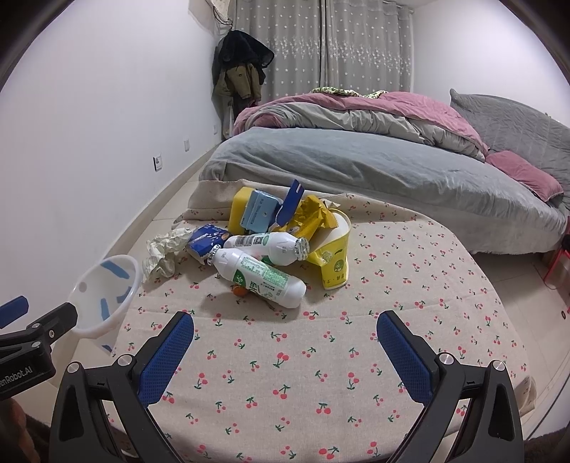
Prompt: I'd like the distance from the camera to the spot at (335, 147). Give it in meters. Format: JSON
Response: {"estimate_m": 0.497}

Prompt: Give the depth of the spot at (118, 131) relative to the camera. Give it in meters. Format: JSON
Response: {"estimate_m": 0.674}

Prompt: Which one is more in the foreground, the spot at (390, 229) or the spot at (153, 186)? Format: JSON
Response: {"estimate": "spot at (390, 229)"}

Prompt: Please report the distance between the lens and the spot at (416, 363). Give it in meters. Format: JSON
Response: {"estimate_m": 0.065}

